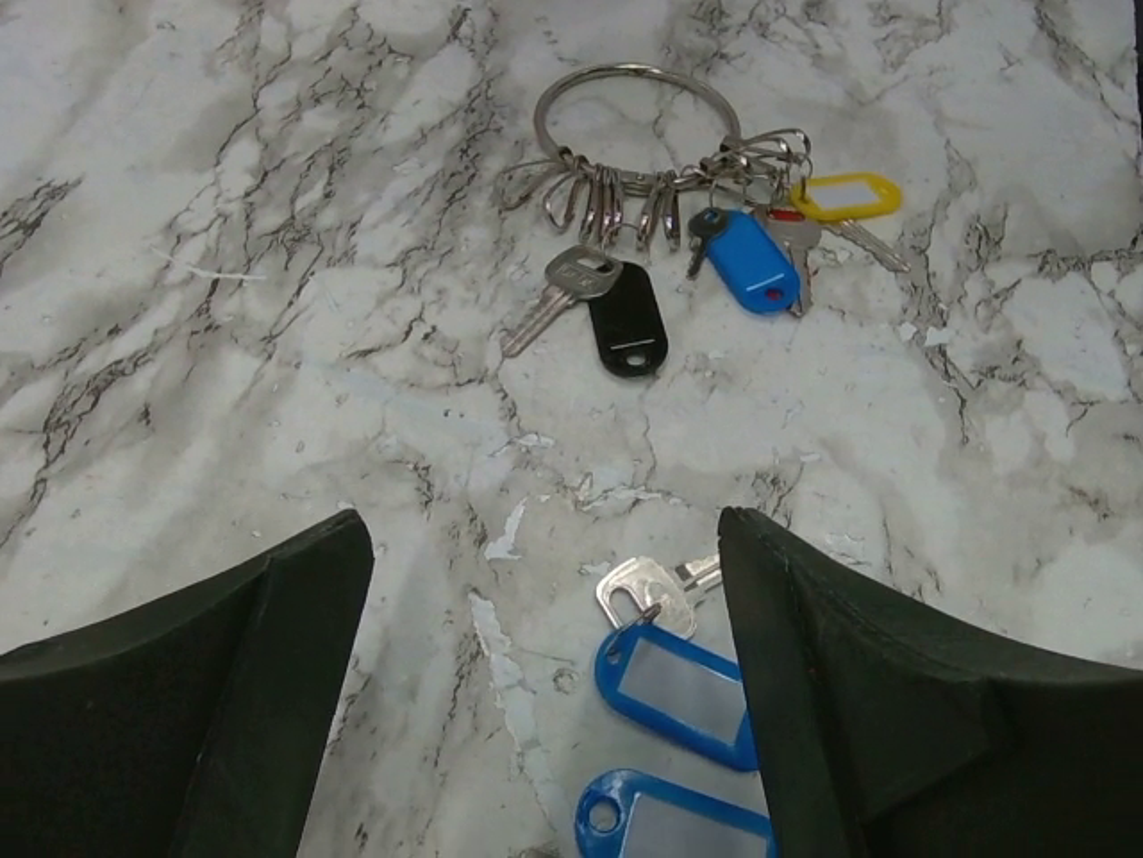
Suppose someone stood far beyond both objects, looking straight back toward the camera. Which would be farther from them, the blue tag at (661, 680) or the yellow tag at (850, 195)?
Answer:
The blue tag.
With sorted(objs, key=lambda o: o.x), would the yellow tag at (850, 195) appear after or before a detection at the image's centre column?
Answer:
After.
In the camera image, which way does the gripper travel when it goes straight from the yellow tag at (850, 195) over to the bare silver key at (581, 276): left or right?
Answer:
Left.
Compared with the black tag at (625, 317), does the blue tag at (661, 680) have more room between it and the photo's bottom edge?
Answer:
No.
